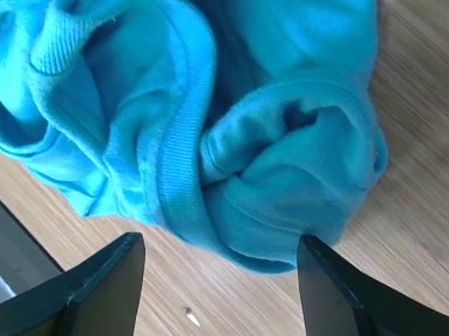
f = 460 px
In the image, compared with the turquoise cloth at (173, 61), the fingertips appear lower.
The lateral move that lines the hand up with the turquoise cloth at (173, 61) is 0.6 inches to the left.
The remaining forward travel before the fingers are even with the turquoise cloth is 1.7 inches.
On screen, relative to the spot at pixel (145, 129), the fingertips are lower.
